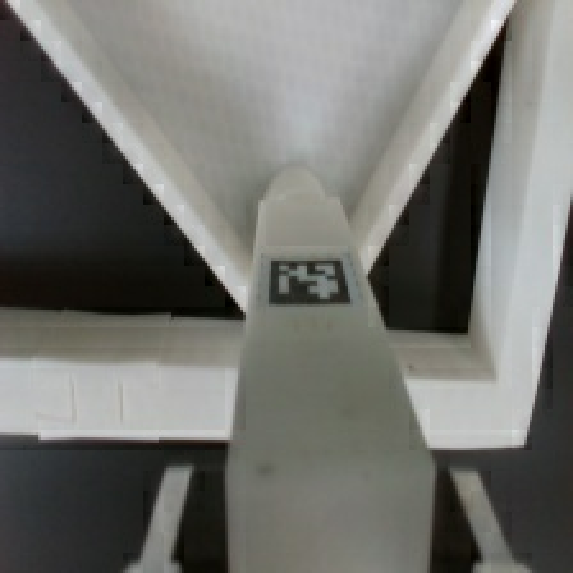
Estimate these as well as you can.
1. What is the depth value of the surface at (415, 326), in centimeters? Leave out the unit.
21.2
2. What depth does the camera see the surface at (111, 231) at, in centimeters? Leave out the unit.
19.2
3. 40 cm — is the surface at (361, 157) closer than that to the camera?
yes
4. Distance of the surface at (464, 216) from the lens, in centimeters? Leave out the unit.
20.2
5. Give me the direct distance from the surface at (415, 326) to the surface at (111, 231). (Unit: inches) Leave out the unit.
6.1
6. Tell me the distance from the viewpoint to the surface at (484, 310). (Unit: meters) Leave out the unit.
0.198
